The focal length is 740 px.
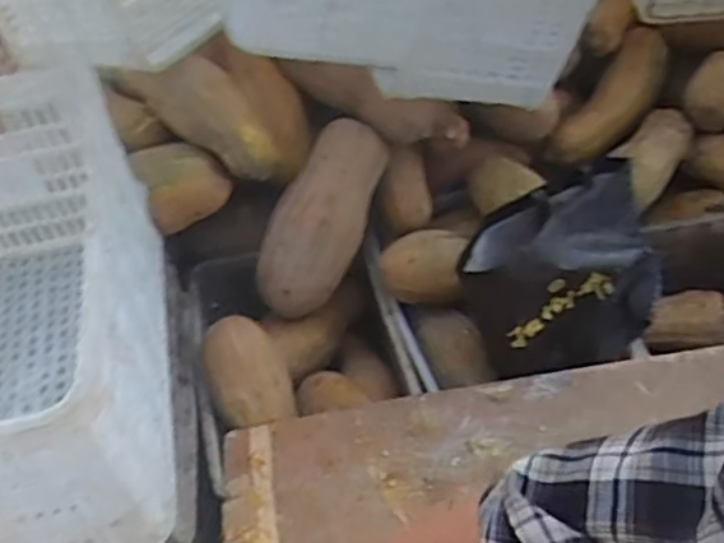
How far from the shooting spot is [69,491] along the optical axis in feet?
2.297

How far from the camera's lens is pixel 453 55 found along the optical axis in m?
1.145

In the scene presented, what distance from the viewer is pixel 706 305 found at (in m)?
1.483

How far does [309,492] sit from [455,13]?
77.7 centimetres

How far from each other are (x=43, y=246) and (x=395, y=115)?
0.596 m

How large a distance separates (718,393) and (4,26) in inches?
52.20

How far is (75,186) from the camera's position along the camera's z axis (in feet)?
3.446

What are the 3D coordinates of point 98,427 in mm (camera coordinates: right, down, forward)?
(-229, 136, 651)

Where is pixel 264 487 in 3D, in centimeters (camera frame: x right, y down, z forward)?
(-15.3, 34.0, 117.5)

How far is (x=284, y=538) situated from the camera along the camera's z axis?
44.20 inches

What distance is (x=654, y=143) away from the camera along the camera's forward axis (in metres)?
1.329

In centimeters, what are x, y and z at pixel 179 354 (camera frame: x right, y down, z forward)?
(-31.8, 14.5, 130.1)

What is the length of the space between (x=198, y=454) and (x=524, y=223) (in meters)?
0.647

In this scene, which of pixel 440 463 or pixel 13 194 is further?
pixel 440 463

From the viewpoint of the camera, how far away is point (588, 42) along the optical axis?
1417 millimetres

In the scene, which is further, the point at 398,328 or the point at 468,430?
the point at 398,328

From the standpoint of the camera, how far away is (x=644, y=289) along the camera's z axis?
1.224 m

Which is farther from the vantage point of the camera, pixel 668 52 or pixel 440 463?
pixel 668 52

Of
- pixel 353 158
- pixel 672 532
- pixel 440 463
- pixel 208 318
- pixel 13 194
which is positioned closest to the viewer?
pixel 672 532

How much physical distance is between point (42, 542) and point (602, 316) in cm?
87.4

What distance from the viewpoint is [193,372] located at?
133.0 cm

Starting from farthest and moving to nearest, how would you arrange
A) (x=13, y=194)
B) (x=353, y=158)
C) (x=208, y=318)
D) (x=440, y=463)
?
(x=208, y=318) > (x=353, y=158) > (x=440, y=463) > (x=13, y=194)

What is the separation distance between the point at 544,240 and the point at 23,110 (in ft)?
2.446
